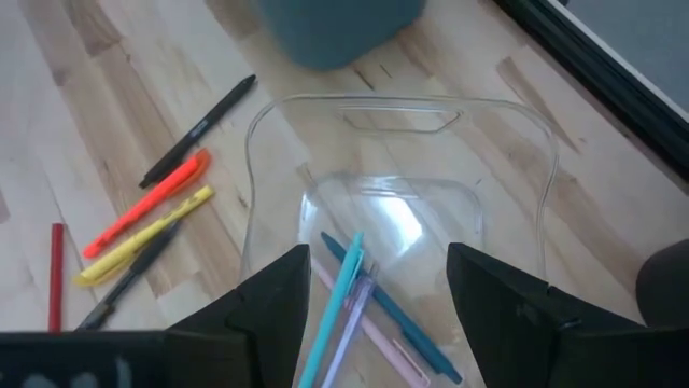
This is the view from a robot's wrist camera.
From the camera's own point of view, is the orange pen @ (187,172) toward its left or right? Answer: Left
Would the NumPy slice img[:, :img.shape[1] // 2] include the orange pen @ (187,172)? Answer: Yes
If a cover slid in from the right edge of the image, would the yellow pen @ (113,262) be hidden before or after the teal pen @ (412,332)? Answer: After
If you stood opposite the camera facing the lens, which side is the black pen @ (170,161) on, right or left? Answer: Right
